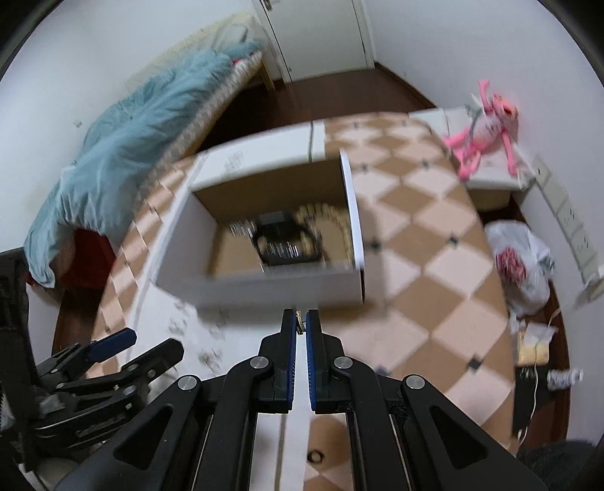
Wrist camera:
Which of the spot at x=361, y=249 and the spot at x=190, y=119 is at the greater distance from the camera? The spot at x=190, y=119
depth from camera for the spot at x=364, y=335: 18 centimetres
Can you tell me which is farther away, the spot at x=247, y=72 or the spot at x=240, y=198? The spot at x=247, y=72
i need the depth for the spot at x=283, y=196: 25 centimetres
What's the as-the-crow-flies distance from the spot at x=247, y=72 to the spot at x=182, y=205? 148 centimetres
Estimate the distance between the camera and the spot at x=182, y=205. 23 centimetres
